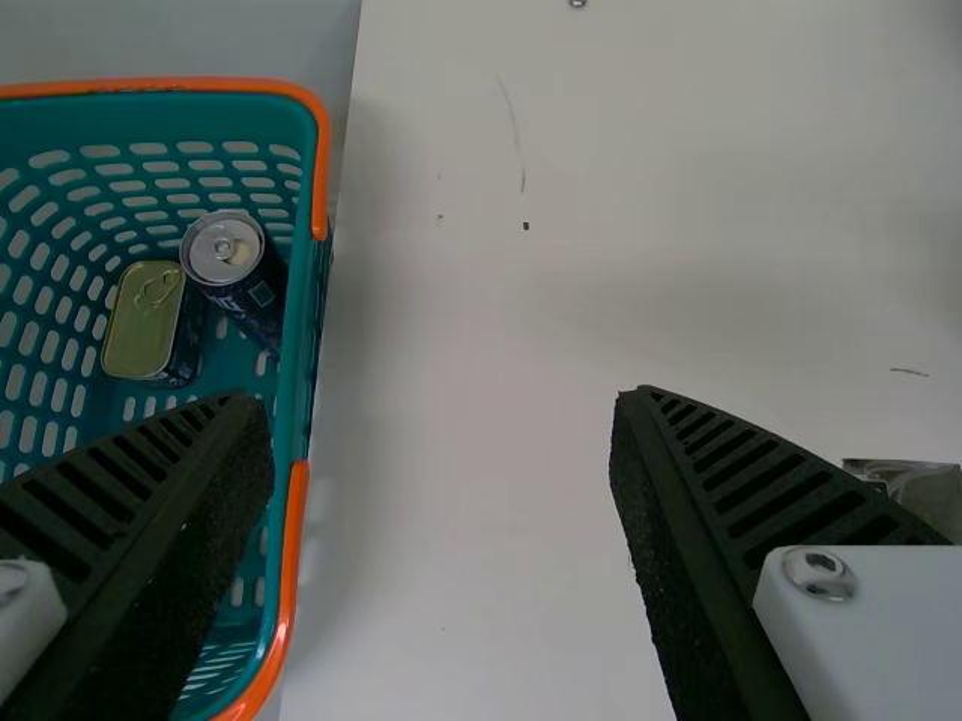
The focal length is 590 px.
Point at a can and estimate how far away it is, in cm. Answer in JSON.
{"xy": [229, 256], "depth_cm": 36.9}
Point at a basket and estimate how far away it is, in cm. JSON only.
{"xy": [111, 164], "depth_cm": 42.9}
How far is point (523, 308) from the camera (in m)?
0.373
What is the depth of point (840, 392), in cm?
35.6
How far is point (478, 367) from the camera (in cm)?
36.0
